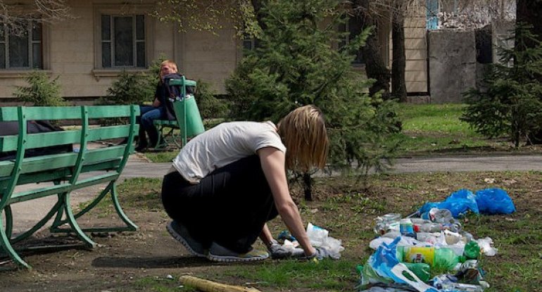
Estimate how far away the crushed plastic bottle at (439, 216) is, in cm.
700.0
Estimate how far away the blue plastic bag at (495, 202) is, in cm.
769.1
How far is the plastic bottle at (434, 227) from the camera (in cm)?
649.2
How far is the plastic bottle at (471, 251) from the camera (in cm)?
559.0
